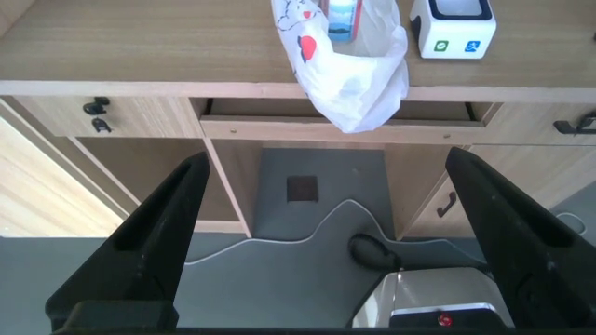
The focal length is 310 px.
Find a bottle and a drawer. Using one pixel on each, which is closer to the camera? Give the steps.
Bottle: pixel (348, 17), depth ≈ 37.8 cm
Drawer: pixel (137, 116), depth ≈ 52.3 cm
Compare the depths: 37.8 < 52.3
Answer: bottle
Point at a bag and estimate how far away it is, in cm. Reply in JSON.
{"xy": [350, 74], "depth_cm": 32.4}
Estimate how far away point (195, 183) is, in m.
0.12
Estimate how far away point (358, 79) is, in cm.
33.0
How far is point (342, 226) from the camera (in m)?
1.06
